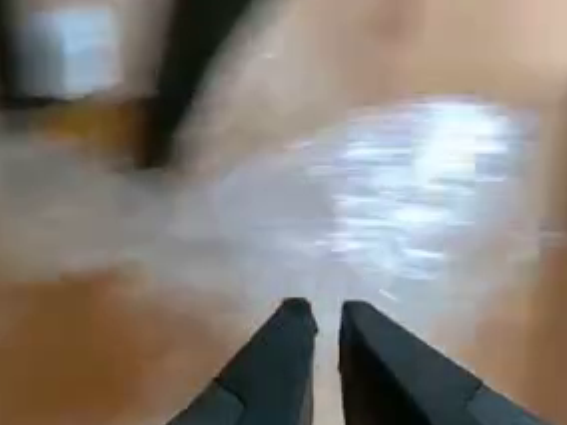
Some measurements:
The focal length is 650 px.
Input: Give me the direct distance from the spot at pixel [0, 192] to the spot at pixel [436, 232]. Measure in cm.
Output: Close to 15.7 centimeters.
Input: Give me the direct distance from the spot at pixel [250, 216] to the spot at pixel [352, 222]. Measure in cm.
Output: Close to 4.0 centimeters.
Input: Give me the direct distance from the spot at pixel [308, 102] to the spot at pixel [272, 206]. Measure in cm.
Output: Close to 4.0 centimeters.
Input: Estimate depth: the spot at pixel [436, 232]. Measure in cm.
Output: It's about 25.3 centimeters away.
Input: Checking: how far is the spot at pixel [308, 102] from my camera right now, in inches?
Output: Estimated at 9.3 inches.
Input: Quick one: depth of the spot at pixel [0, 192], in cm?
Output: It's about 19.6 centimeters away.
